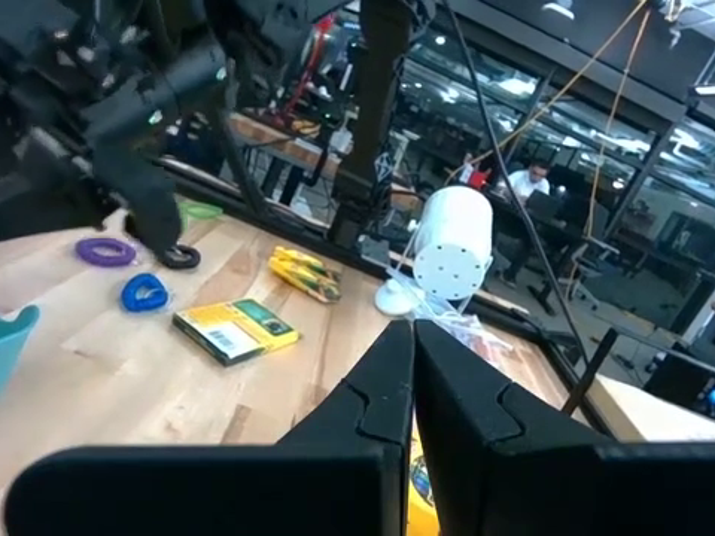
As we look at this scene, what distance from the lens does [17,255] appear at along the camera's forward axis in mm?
430

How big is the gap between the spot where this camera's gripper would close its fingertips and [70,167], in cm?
24.0

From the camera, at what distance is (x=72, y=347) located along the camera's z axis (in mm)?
356

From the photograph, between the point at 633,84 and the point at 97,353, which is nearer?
the point at 97,353

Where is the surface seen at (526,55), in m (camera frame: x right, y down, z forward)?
(1.285, -1.612, 3.618)

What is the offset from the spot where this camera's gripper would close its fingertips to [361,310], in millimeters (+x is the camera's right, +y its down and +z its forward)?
(-9, 37, 527)

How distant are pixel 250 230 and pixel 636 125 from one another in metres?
3.856

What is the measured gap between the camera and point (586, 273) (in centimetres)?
396.0

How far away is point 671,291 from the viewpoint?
12.762 feet

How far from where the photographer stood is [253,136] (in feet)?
5.889

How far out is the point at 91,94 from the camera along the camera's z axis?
0.264m

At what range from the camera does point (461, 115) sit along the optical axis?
12.515ft

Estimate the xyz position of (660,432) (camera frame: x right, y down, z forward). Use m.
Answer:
(0.172, 0.093, 0.267)

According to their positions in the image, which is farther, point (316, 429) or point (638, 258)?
point (638, 258)

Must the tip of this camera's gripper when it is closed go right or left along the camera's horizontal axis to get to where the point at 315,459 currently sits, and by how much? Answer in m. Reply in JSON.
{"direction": "left", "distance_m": 0.017}

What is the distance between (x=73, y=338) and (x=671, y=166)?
4329mm

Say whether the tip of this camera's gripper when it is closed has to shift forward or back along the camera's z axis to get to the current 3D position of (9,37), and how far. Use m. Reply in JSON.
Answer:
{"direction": "forward", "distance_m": 0.126}

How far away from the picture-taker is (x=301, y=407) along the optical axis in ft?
1.318

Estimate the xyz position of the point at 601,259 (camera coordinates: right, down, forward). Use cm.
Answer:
(200.5, -6.8, 391.4)

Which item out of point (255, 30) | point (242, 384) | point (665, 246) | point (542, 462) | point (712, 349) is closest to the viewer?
point (542, 462)

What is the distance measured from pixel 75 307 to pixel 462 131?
3779 mm

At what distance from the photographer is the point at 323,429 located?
0.203ft

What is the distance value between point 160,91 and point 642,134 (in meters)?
4.186

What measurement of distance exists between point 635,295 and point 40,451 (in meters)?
4.461

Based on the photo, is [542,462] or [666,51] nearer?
[542,462]

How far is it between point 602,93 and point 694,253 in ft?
4.927

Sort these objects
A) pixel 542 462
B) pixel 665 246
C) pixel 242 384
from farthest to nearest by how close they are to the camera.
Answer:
1. pixel 665 246
2. pixel 242 384
3. pixel 542 462
